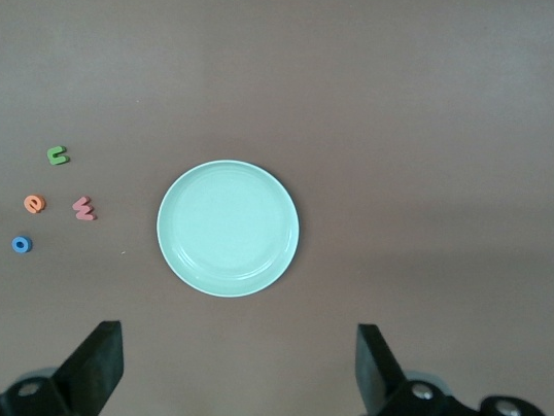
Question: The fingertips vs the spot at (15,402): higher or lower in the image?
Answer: higher

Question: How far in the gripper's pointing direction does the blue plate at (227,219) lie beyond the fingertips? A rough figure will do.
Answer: 41 centimeters

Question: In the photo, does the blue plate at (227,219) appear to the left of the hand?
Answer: yes

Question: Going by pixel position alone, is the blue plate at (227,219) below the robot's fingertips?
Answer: no

